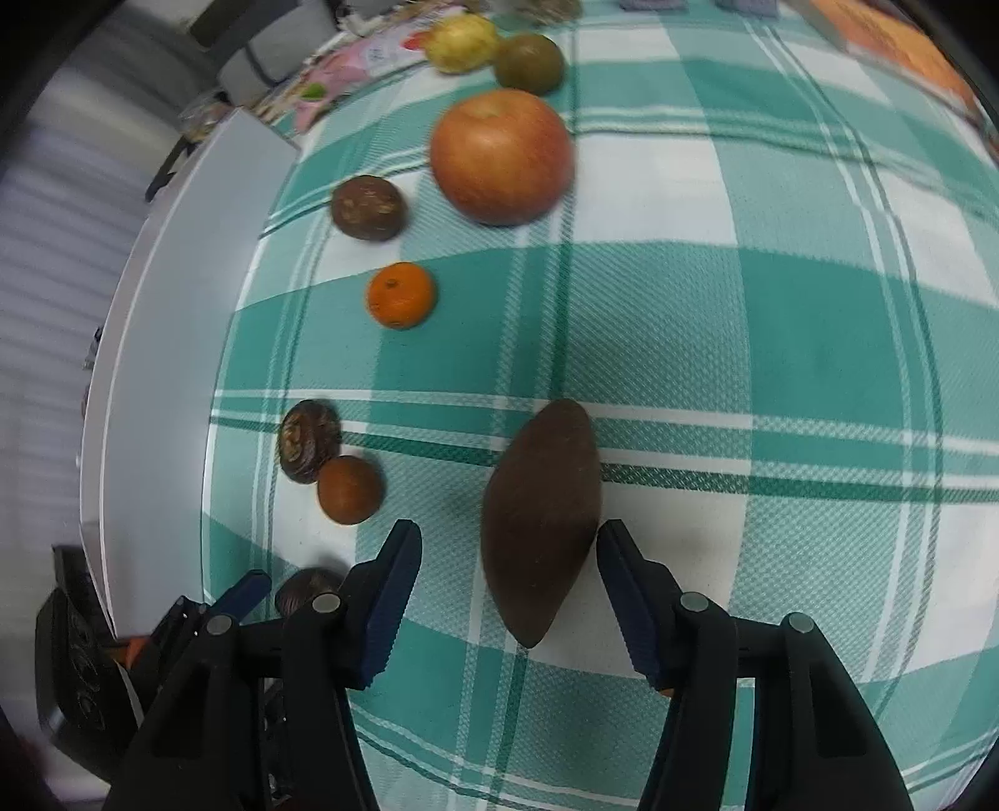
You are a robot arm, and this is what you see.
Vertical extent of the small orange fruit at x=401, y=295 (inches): 0.9
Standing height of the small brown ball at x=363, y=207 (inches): 1.5
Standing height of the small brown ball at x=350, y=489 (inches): 1.0
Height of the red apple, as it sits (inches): 2.2
